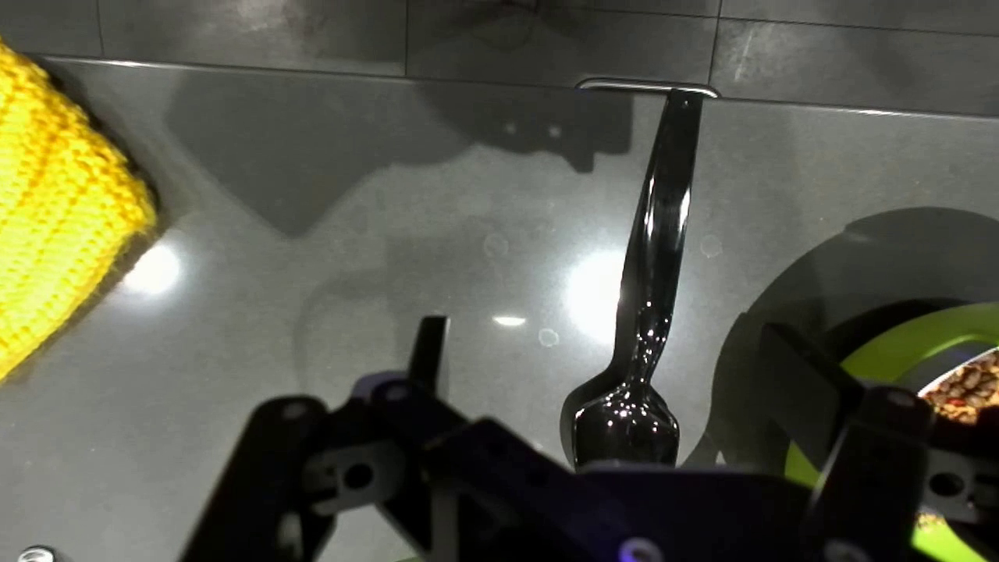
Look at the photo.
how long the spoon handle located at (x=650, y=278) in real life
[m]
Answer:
0.15 m
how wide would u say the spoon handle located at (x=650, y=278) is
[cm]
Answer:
3 cm
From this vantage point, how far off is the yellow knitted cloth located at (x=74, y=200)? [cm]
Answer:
27 cm
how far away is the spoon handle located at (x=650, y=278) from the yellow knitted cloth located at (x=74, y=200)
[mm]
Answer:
280 mm
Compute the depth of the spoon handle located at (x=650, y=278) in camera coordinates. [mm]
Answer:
296 mm
